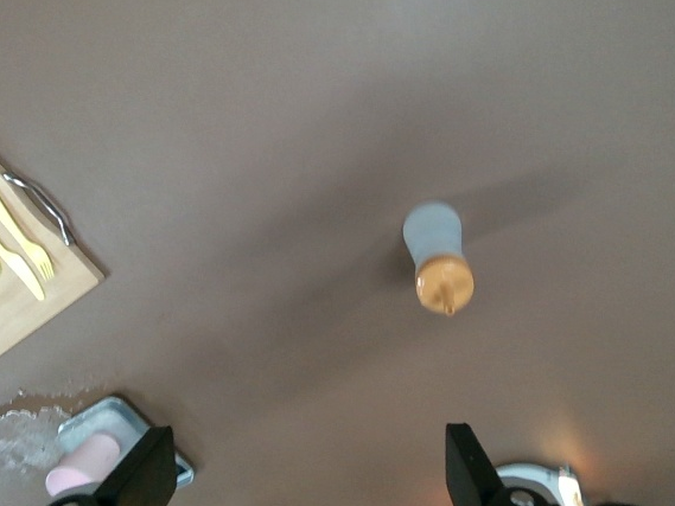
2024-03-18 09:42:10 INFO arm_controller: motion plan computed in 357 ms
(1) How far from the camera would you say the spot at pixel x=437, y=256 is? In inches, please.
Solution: 17.2 inches.
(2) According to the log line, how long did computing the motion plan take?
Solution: Computing the motion plan took 357 ms.
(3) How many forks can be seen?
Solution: Just one.
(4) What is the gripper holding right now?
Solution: Nothing, it looks empty.
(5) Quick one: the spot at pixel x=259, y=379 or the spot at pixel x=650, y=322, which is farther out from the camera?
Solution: The spot at pixel x=259, y=379.
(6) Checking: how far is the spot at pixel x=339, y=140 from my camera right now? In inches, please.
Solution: 21.2 inches.
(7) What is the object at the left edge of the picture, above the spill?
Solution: It is a light wooden board or tray with a metal handle.
